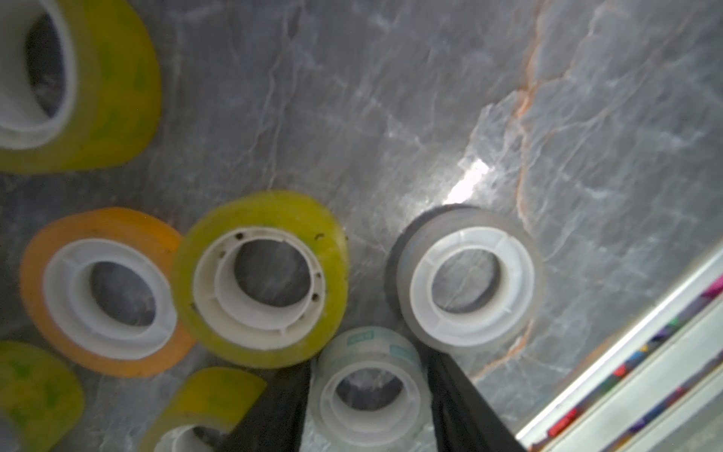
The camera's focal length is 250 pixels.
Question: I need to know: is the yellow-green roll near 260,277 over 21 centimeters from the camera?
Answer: No.

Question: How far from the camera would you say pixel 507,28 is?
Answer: Approximately 7.0 centimeters.

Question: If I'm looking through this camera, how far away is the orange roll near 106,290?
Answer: Approximately 8.7 centimeters.

